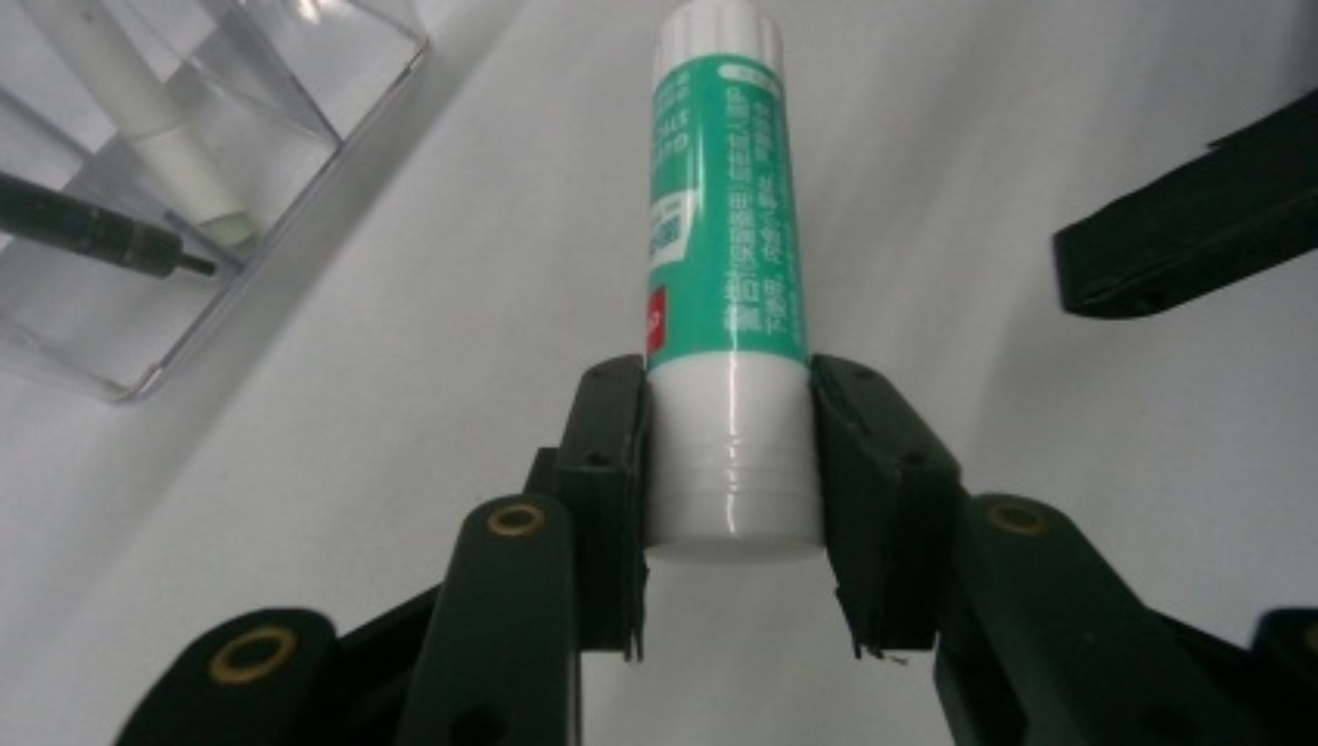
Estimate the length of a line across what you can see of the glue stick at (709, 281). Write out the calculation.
Physical size ≈ 2.0 cm
Opposite edges: (651, 281), (800, 281)
Size in pixels = 800 - 651 = 149 px
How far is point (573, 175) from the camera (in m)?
0.179
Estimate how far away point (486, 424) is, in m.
0.160
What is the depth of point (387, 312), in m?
0.168
